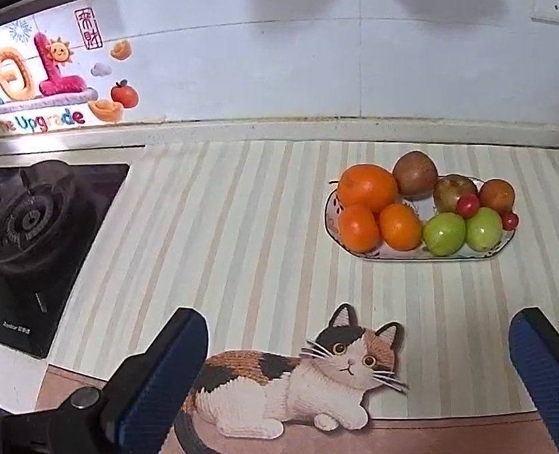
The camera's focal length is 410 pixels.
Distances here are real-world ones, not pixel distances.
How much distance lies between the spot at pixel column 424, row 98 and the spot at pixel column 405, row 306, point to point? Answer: 0.357 m
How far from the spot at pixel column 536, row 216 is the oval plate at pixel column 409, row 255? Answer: 0.229 m
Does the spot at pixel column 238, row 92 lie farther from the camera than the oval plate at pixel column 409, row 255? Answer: Yes
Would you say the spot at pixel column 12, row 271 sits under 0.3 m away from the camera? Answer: No
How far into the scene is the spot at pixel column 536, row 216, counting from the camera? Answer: 0.551 m
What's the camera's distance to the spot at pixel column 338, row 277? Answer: 0.546 m
